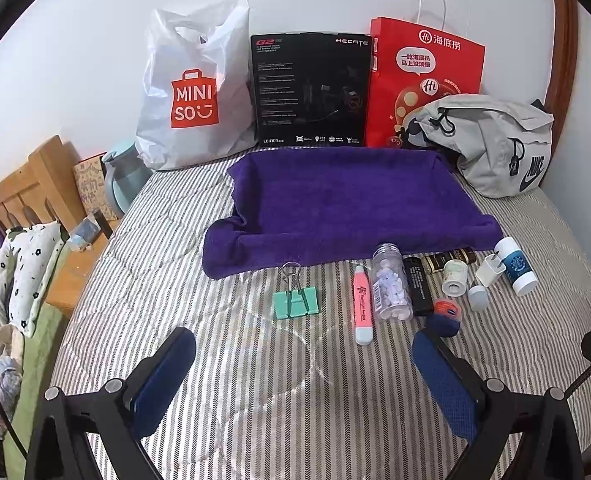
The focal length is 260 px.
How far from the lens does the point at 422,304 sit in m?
0.222

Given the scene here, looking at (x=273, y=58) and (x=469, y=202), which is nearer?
(x=469, y=202)

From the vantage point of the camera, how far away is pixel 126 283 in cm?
28.5

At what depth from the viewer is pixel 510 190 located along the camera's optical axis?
0.351 metres

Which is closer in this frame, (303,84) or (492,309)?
(492,309)

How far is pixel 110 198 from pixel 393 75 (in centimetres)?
60.2

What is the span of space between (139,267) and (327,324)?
0.833 ft

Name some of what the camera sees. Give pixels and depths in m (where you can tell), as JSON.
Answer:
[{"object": "red bag", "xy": [423, 80], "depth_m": 0.362}, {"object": "white bag", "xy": [191, 97], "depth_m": 0.363}, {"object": "clear pill bottle", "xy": [390, 283]}, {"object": "green clip", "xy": [295, 300], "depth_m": 0.245}, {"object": "striped bed", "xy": [266, 384], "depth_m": 0.198}, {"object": "black lighter", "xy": [419, 287], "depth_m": 0.240}]

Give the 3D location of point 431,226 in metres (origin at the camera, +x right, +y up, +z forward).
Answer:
(0.186, 0.021, 0.323)

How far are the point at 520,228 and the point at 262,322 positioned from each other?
439 millimetres

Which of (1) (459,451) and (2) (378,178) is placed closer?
(1) (459,451)

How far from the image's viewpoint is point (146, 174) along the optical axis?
0.491 meters

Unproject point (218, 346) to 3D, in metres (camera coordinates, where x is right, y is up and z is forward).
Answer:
(-0.075, -0.101, 0.226)

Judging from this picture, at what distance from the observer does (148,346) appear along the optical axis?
0.734 feet

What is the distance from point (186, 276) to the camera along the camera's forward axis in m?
0.288

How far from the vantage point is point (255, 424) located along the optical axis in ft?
0.565

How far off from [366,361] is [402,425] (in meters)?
0.069

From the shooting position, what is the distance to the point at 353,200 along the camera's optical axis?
1.198 feet
